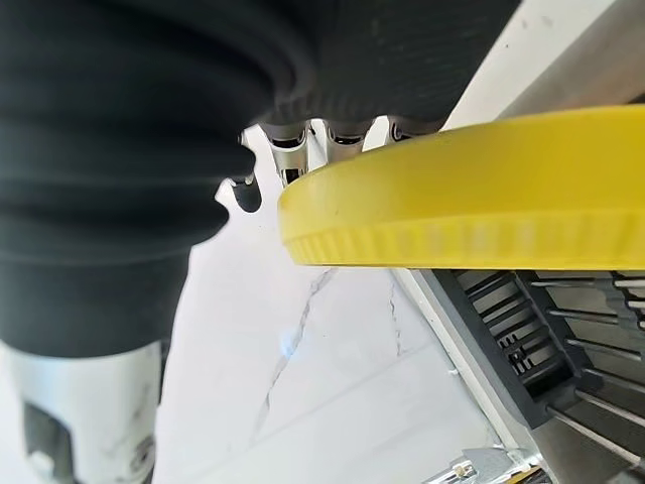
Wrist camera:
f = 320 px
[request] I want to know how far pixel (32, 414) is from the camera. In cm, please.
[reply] 5.9
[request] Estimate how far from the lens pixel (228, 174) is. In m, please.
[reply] 0.066
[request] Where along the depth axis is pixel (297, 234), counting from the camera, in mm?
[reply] 128
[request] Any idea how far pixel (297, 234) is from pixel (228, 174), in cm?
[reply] 6.3
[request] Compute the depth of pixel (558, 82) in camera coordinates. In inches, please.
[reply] 5.8
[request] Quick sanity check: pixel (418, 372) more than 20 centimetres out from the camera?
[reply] Yes.
